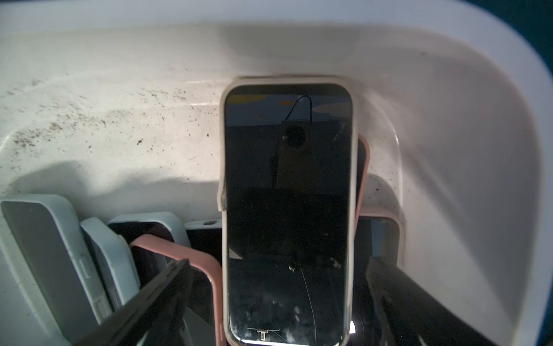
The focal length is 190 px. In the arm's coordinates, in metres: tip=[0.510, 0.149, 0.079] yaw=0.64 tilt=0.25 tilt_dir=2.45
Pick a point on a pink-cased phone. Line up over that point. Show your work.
Pink-cased phone: pixel (202, 261)
Going straight down, the gripper lands at: (286, 252)
Gap right in the picture ≈ -0.054 m
Gap up in the picture ≈ -0.014 m
Picture right, in the arm's axes = (cos(yaw), sin(yaw)) = (cos(0.64), sin(0.64)) = (0.802, 0.597)
Picture up, in the arm's axes = (-sin(yaw), cos(yaw)) = (-0.597, 0.802)
Move = gap right × picture right + gap up × picture up = -0.054 × (0.802, 0.597) + (-0.014) × (-0.597, 0.802) = (-0.035, -0.043) m
Goal = tip + move = (0.510, 0.149) + (-0.035, -0.043) = (0.475, 0.106) m
Distance to move = √((-0.035)² + (-0.043)²) = 0.055 m
Already lined up (within 0.02 m)? 0.055 ≥ 0.02, so no
